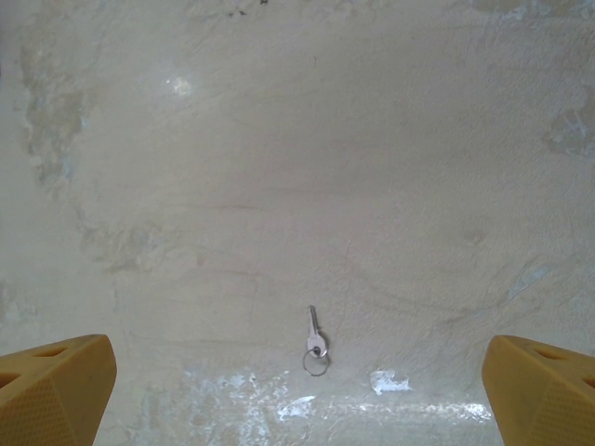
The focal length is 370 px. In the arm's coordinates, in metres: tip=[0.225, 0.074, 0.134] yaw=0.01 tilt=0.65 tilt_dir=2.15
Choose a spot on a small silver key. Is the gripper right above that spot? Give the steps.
Small silver key: at (317, 344)
Going straight down, the gripper lands at: (381, 293)
Error right in the picture ~ -0.039 m
Error up in the picture ~ -0.033 m
Picture right, in the arm's axes = (cos(yaw), sin(yaw)) = (cos(0.01), sin(0.01)) = (1.000, 0.010)
Picture up, in the arm's axes = (-sin(yaw), cos(yaw)) = (-0.010, 1.000)
Move = error right * picture right + error up * picture up = -0.039 * (1.000, 0.010) + (-0.033) * (-0.010, 1.000) = (-0.039, -0.033) m
Goal = tip + move = (0.225, 0.074) + (-0.039, -0.033) = (0.186, 0.041) m
Distance to move = sqrt((-0.039)**2 + (-0.033)**2) = 0.051 m
Lined up (within 0.02 m)? 0.051 >= 0.02, so no
